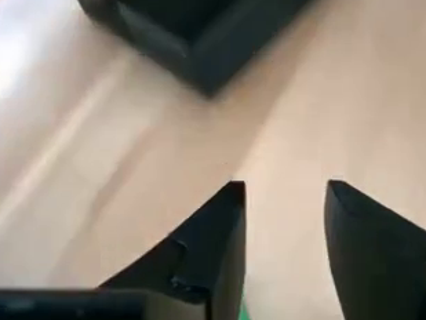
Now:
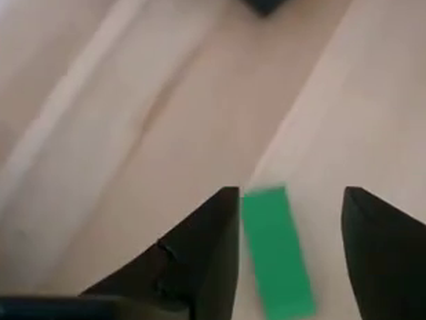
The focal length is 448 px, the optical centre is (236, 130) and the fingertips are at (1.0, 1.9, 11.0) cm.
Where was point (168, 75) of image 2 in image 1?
[121, 160]
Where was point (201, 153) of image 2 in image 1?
[149, 229]
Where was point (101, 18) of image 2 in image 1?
[63, 117]
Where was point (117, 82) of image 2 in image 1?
[74, 171]
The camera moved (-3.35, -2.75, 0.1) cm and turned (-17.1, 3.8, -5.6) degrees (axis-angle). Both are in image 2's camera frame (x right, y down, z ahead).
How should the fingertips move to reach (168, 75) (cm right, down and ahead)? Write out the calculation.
Same point in image 1: (121, 160)
Lens distortion: small
With the camera's turn undone = (121, 160) rotated by (17.1, -3.8, 5.6) degrees = (89, 10)
Parallax in x = 89 - 168 = -79 px
Pixels from centre = 89 - 236 = -147 px
Depth = (focal length * move right - pixels from centre * move ahead) / parallax = (448 * (-3.35) - (-147) * 0.1) / (-79) = (-1500.8 - (-14.7)) / (-79) = -1486.1 / (-79) = 18.8 cm
Right of the camera = (x - centre x) * depth / focal length = (168 - 236) * 18.8 / 448 = -2.9 cm
Down from the camera = (y - centre y) * depth / focal length = (75 - 130) * 18.8 / 448 = -2.3 cm
From the fingertips = (right, down, depth) - fingertips = (-2.9, -2.3, 18.8) - (1.0, 1.9, 11.0) = (-3.9, -4.2, 7.8) cm
Is that point where the fingertips would close? no
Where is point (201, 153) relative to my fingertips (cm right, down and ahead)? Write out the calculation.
Same point in image 1: (149, 229)
Lens distortion: small
With the camera's turn undone = (149, 229) rotated by (17.1, -3.8, 5.6) degrees = (117, 84)
Parallax in x = 117 - 201 = -84 px
Pixels from centre = 117 - 236 = -119 px
Depth = (focal length * move right - pixels from centre * move ahead) / parallax = (448 * (-3.35) - (-119) * 0.1) / (-84) = (-1500.8 - (-11.9)) / (-84) = -1488.9 / (-84) = 17.7 cm
Right of the camera = (x - centre x) * depth / focal length = (201 - 236) * 17.7 / 448 = -1.4 cm
Down from the camera = (y - centre y) * depth / focal length = (153 - 130) * 17.7 / 448 = 0.9 cm
From the fingertips = (right, down, depth) - fingertips = (-1.4, 0.9, 17.7) - (1.0, 1.9, 11.0) = (-2.4, -1.0, 6.7) cm
Is that point where the fingertips would close? no
